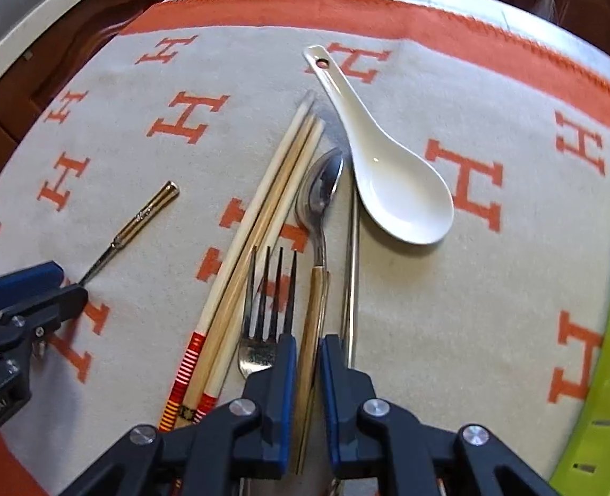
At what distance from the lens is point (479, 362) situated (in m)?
0.117

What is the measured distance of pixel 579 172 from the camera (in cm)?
14.7

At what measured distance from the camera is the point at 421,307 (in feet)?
0.425

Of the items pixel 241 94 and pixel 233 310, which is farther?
pixel 241 94

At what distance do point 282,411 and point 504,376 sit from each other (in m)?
0.099

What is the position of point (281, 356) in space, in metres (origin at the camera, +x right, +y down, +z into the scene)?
(-0.008, 0.036, 0.104)

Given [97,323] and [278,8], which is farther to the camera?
[278,8]

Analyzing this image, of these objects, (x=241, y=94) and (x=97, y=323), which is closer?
(x=97, y=323)

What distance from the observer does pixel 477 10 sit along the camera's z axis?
23.7 cm

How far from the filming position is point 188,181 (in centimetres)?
16.9

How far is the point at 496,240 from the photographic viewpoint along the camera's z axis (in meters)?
0.137

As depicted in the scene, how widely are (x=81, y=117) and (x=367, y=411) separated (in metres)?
0.302

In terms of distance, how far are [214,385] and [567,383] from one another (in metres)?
0.162

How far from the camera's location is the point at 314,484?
105 mm

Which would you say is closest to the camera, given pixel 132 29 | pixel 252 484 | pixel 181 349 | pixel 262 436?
pixel 262 436

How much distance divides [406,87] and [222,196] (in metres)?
0.132

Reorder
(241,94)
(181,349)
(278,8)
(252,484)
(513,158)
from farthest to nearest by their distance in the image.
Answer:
(278,8) → (241,94) → (513,158) → (181,349) → (252,484)

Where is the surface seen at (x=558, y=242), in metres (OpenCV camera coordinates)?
(0.132, -0.004, 0.132)

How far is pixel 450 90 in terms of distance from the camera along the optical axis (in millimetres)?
179

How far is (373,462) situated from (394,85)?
0.201 metres

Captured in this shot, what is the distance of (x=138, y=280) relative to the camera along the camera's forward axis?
0.150 m

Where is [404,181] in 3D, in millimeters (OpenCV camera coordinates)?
(47, -32, 147)

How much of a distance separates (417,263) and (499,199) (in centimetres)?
6.1
